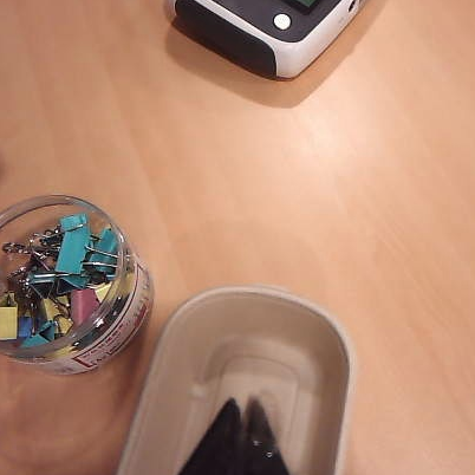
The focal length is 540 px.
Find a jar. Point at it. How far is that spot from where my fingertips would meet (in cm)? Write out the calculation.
Where the fingertips would meet: at (237, 411), depth ≈ 9.6 cm
Jar: at (58, 282), depth ≈ 34.0 cm
Ahead = object depth − fingertip depth = 34.0 − 9.6 = 24.4 cm
Right of the fingertips ≈ -13.6 cm
Down from the fingertips ≈ 1.3 cm
Straight-line distance = √(ahead² + right² + down²) = √(24.4² + (-13.6)² + 1.3²) = 28.0 cm
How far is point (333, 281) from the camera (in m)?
0.375
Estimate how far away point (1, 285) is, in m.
0.339
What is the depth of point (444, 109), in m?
0.436
